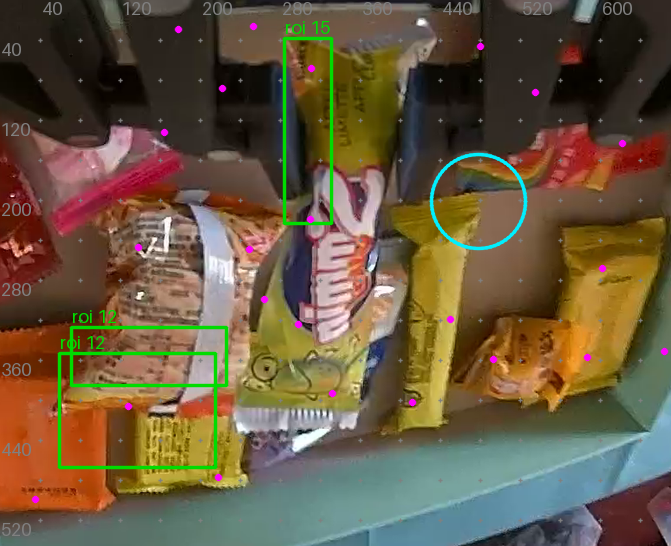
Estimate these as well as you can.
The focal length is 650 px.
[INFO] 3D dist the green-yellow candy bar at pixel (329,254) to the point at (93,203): 8.7 centimeters.
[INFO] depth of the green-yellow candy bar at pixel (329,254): 14.2 centimeters.
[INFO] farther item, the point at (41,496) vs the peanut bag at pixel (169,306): The point at (41,496).
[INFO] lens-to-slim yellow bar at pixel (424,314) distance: 27.5 centimeters.
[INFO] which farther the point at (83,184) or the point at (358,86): The point at (83,184).
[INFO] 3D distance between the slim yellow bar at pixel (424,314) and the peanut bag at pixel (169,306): 12.3 centimeters.
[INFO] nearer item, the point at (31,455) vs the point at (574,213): The point at (31,455).
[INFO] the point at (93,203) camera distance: 18.7 centimeters.
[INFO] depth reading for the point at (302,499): 30.3 centimeters.
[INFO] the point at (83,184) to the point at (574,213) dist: 22.6 centimeters.
